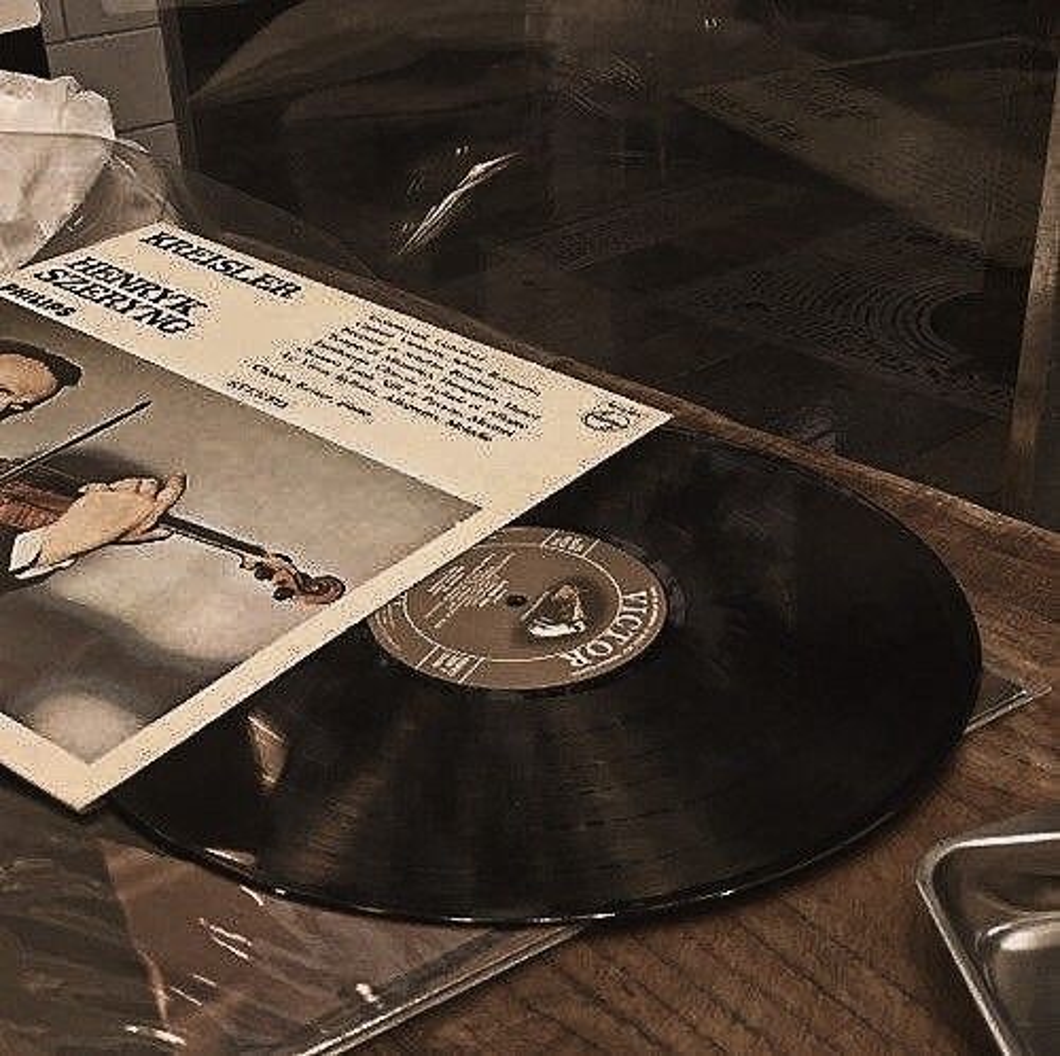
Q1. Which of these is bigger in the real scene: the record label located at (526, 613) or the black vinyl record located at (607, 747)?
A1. black vinyl record

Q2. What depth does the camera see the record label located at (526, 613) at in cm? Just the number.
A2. 85.3

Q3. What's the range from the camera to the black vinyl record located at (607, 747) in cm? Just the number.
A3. 78.6

